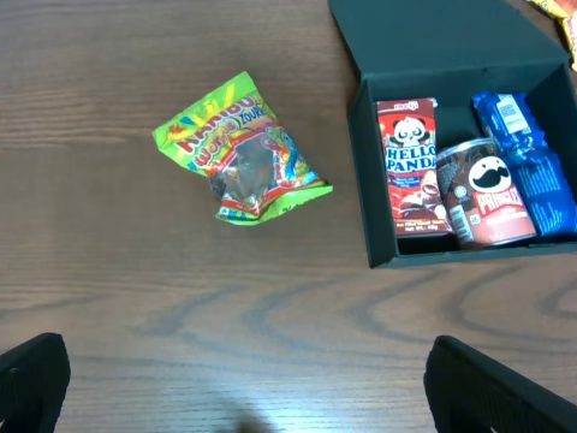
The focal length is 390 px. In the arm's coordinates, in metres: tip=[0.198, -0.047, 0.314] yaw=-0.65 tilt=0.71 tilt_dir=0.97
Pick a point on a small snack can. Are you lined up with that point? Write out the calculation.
Small snack can: pixel (493, 223)
Where the gripper would land if lowered straight down: (254, 327)
Gap right in the image ≈ 0.218 m
Gap up in the image ≈ 0.093 m
Image right, in the arm's axes = (cos(yaw), sin(yaw)) = (cos(-0.65), sin(-0.65)) = (0.796, -0.605)
Image up, in the arm's axes = (-sin(yaw), cos(yaw)) = (0.605, 0.796)
Move = gap right · image right + gap up · image up = 0.218 · (0.796, -0.605) + 0.093 · (0.605, 0.796) = (0.230, -0.058) m
New position = tip + move = (0.198, -0.047) + (0.230, -0.058) = (0.428, -0.105) m
Distance to move = √(0.230² + (-0.058)²) = 0.237 m
Lined up (within 0.02 m)? 0.237 ≥ 0.02, so no
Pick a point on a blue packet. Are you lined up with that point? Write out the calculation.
Blue packet: pixel (509, 122)
Where the gripper would land if lowered straight down: (254, 327)
Gap right in the image ≈ 0.264 m
Gap up in the image ≈ 0.205 m
Image right, in the arm's axes = (cos(yaw), sin(yaw)) = (cos(-0.65), sin(-0.65)) = (0.796, -0.605)
Image up, in the arm's axes = (-sin(yaw), cos(yaw)) = (0.605, 0.796)
Move = gap right · image right + gap up · image up = 0.264 · (0.796, -0.605) + 0.205 · (0.605, 0.796) = (0.334, 0.003) m
New position = tip + move = (0.198, -0.047) + (0.334, 0.003) = (0.532, -0.044) m
Distance to move = √(0.334² + 0.003²) = 0.334 m
Lined up (within 0.02 m)? 0.334 ≥ 0.02, so no
